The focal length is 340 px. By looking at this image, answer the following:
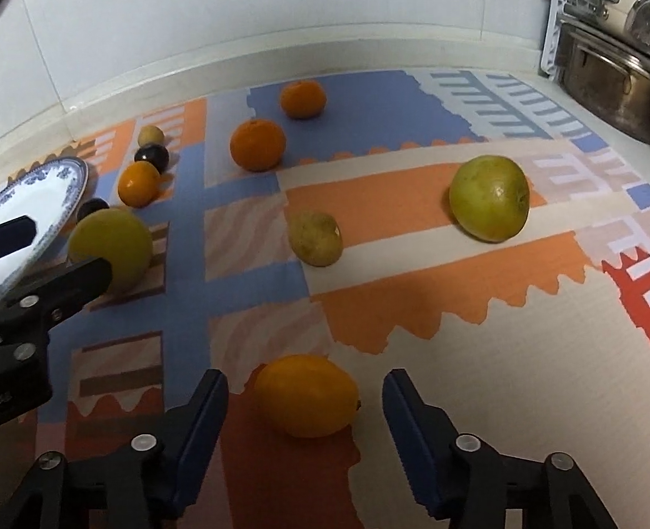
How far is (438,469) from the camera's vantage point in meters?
0.065

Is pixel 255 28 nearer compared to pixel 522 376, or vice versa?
pixel 522 376

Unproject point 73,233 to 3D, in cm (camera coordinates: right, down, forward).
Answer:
(-13.6, -1.9, 15.0)

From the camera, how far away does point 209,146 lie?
275 mm

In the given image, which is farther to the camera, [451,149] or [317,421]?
[451,149]

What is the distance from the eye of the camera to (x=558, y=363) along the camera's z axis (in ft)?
0.446

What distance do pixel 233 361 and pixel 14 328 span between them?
0.315ft

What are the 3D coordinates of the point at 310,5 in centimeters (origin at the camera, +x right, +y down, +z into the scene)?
(-1.2, -31.1, 32.6)

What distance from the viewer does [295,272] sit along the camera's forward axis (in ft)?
0.587

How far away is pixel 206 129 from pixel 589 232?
13.29 inches

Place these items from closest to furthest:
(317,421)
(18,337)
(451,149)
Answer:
(18,337), (317,421), (451,149)

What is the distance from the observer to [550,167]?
24.3cm

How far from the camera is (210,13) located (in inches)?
11.84

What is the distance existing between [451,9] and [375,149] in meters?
0.316

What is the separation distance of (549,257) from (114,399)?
0.255 meters

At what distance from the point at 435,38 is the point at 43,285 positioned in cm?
49.5

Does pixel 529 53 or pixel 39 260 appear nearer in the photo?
pixel 39 260

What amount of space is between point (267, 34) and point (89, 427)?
421 millimetres

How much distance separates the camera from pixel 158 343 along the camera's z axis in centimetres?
15.4

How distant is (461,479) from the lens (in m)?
0.062

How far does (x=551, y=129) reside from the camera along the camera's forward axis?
0.956 feet

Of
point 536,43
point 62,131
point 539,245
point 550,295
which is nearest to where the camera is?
point 550,295

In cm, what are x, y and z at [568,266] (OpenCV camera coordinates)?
(15.2, -0.1, 17.4)
